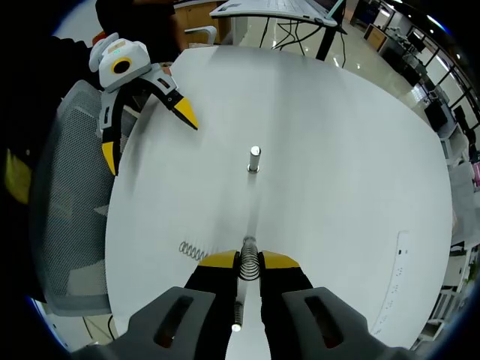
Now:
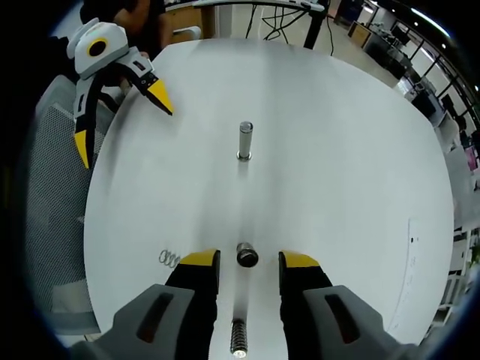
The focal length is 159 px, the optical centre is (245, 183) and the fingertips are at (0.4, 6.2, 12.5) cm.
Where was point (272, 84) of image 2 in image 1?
[284, 98]
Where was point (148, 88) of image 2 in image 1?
[175, 105]
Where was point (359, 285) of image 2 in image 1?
[344, 290]
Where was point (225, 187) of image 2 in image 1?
[236, 193]
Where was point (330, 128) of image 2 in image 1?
[332, 144]
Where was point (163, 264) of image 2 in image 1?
[181, 252]
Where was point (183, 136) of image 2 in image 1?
[203, 146]
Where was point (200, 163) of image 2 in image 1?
[217, 172]
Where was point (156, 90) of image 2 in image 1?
[182, 108]
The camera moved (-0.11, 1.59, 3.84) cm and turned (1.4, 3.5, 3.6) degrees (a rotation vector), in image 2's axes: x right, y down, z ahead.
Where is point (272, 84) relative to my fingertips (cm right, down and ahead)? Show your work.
In image 1: (284, 98)
Lens distortion: too large to triangulate
Estimated depth ≈ 22.9 cm
Right of the camera ≈ 4.5 cm
Down from the camera ≈ -16.8 cm
From the fingertips = (right, down, depth) − fingertips = (4.5, -16.8, 22.9) − (0.4, 6.2, 12.5) = (4.1, -23.0, 10.4) cm
Is that point where the fingertips would close? no
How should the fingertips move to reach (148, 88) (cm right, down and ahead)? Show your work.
In image 1: (175, 105)
Lens distortion: too large to triangulate
Estimated depth ≈ 13.6 cm
Right of the camera ≈ -11.4 cm
Down from the camera ≈ -11.2 cm
From the fingertips = (right, down, depth) − fingertips = (-11.4, -11.2, 13.6) − (0.4, 6.2, 12.5) = (-11.8, -17.4, 1.1) cm
Is that point where the fingertips would close? no
